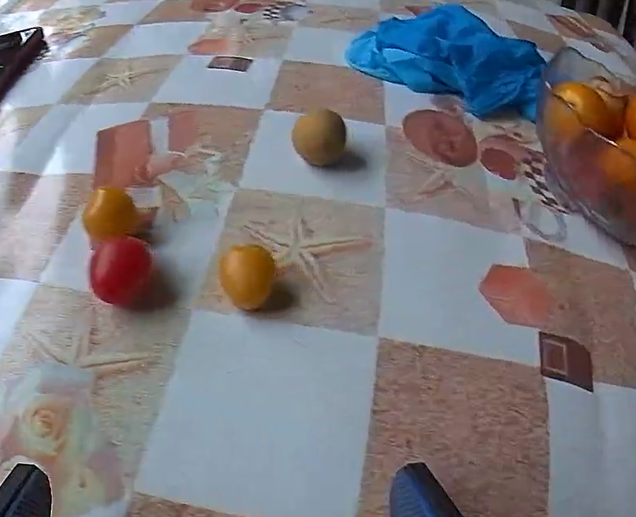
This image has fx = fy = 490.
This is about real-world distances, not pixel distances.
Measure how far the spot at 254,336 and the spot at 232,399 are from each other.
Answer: About 2.4 centimeters
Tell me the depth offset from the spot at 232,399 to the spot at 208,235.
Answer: About 4.5 centimeters
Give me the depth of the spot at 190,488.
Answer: About 12.3 centimeters
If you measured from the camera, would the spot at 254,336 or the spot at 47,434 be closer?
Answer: The spot at 47,434
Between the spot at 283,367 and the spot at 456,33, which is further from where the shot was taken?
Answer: The spot at 456,33
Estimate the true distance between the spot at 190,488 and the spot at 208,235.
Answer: About 9.9 centimeters
